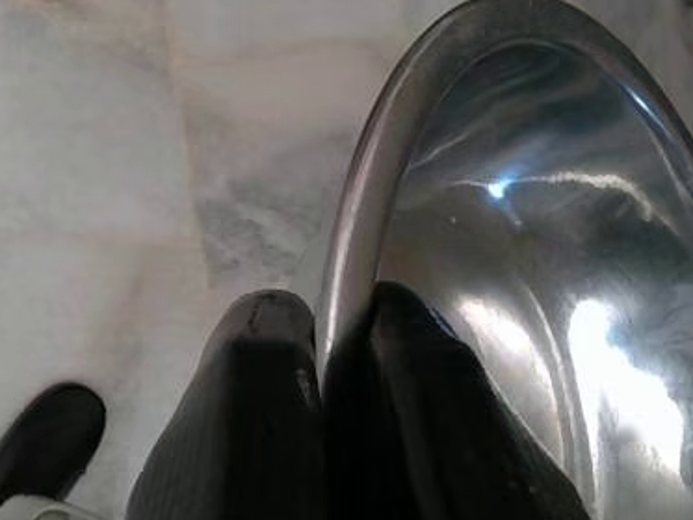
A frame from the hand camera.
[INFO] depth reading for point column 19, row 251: 24 inches
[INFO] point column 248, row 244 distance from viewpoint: 28 inches
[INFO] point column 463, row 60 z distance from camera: 5 inches
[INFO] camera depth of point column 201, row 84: 28 inches
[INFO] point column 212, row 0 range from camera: 28 inches
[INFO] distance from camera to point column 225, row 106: 28 inches
